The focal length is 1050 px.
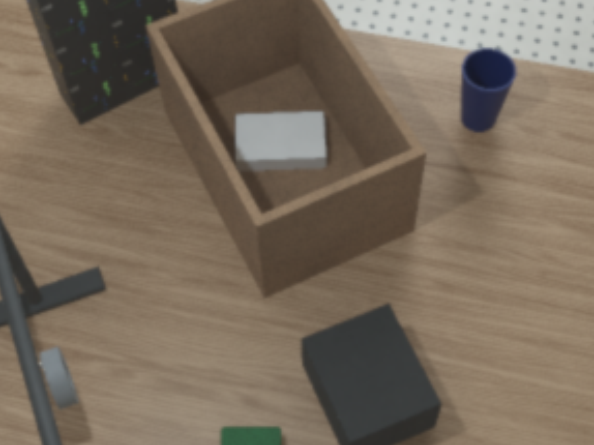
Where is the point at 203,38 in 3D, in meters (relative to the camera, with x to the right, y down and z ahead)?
(-0.111, -0.221, 1.257)

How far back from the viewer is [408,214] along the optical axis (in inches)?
47.85

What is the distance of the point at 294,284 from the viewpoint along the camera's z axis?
1227mm

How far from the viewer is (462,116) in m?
1.323

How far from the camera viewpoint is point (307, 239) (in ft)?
3.763

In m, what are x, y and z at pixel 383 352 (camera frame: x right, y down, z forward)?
(0.092, 0.137, 1.103)

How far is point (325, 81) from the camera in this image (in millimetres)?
1310

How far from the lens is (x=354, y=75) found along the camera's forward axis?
1.195 meters

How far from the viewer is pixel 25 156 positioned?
1.326 m

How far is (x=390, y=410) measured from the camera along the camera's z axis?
1071mm

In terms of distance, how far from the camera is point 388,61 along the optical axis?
1.390m

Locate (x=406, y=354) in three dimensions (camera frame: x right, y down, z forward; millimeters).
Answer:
(116, 139, 1101)
